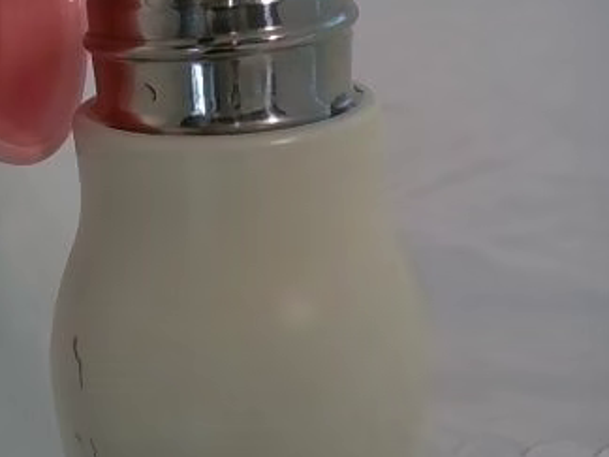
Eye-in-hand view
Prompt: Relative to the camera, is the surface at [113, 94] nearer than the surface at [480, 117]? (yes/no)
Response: yes

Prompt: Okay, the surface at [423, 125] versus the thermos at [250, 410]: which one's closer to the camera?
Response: The thermos at [250, 410] is closer to the camera.

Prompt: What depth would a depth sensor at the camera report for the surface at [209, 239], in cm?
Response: Somewhere near 10.4 cm.

